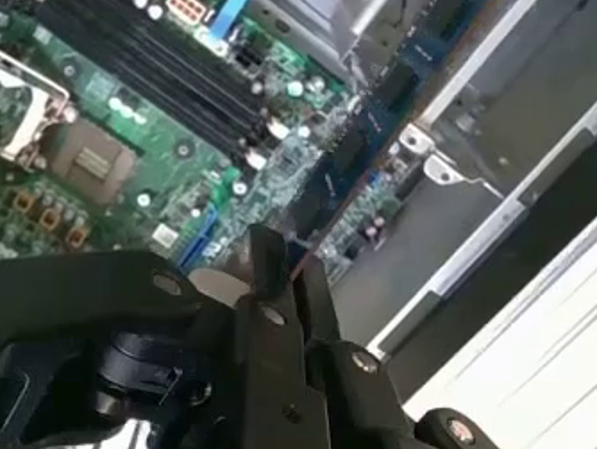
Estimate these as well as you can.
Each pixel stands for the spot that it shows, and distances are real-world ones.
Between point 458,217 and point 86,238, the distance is 8.7 inches.
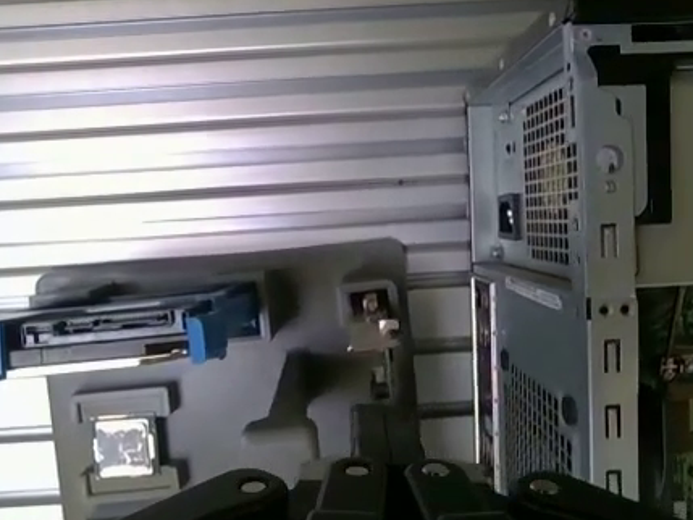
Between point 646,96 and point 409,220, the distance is 7.2 inches.
